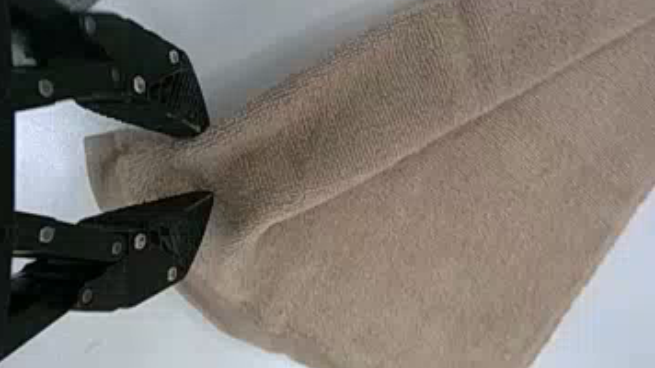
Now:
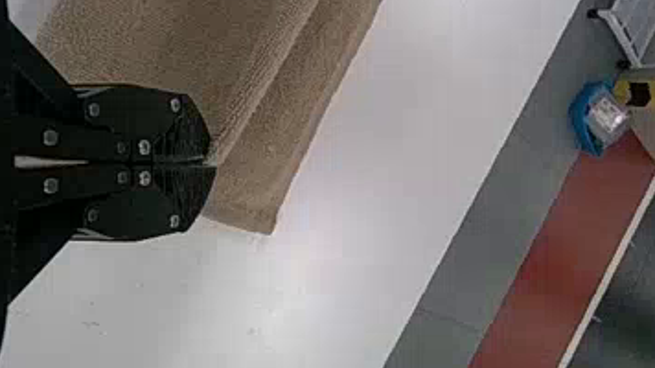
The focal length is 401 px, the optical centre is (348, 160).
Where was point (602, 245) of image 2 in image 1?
out of view
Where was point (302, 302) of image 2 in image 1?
out of view
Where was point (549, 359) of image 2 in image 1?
out of view
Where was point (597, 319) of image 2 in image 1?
out of view
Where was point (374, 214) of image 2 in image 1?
out of view
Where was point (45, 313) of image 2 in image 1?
out of view
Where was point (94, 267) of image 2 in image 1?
out of view
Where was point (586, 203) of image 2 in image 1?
out of view
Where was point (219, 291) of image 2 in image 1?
out of view
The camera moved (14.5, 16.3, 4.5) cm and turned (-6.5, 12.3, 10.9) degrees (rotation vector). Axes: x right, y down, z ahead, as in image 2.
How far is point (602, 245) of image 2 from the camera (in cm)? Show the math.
Match in image 1: out of view, so can't triangulate
Depth ≈ 229.6 cm
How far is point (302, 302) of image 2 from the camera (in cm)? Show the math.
Match in image 1: out of view, so can't triangulate
Depth ≈ 33.5 cm
